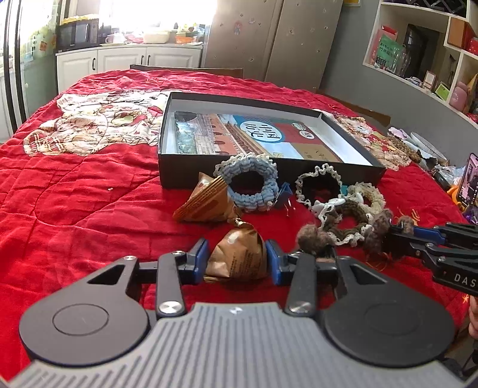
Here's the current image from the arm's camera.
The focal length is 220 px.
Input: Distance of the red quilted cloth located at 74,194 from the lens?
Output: Approximately 189 millimeters.
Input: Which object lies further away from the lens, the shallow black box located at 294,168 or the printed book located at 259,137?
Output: The printed book, I'd say.
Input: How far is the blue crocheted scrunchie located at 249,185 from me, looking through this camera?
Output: I'd say 232 millimeters.
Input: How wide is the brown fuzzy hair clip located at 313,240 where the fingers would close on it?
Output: It measures about 22 millimeters.
